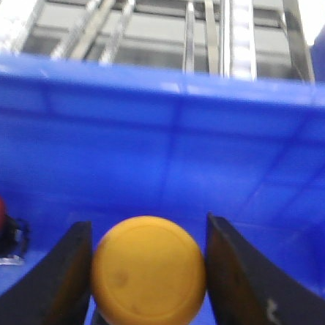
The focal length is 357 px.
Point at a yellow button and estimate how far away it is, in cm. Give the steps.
Position in the image: (149, 273)
Endpoints: (92, 274), (205, 274)
Size in the image = 205 - 92 = 113 px
Actual size ~ 3.3 cm
Distance from the camera = focal length * actual size / size in the image = 357 * 3.3 / 113 = 10.4 cm
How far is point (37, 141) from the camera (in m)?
0.224
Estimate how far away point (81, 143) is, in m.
0.218
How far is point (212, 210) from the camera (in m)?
0.275
